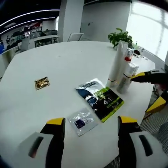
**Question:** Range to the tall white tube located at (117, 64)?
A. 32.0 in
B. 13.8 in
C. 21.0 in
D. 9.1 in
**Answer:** D

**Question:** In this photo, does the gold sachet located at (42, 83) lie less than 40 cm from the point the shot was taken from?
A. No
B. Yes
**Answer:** B

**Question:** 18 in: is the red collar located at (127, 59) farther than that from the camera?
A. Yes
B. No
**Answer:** B

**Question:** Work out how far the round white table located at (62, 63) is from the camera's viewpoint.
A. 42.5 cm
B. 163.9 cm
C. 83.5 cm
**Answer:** A

